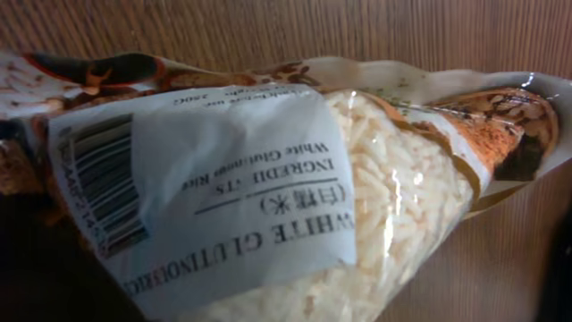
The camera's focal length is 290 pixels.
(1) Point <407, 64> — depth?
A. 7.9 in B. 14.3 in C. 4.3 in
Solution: C
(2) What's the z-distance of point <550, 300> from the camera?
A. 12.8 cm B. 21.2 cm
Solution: B
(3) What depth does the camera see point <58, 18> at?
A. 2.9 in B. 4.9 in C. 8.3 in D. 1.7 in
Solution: A
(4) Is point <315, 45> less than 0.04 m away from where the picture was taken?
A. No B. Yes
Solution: A
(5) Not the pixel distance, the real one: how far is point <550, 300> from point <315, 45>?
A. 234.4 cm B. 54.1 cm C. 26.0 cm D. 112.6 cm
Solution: C
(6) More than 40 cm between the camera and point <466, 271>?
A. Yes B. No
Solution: B
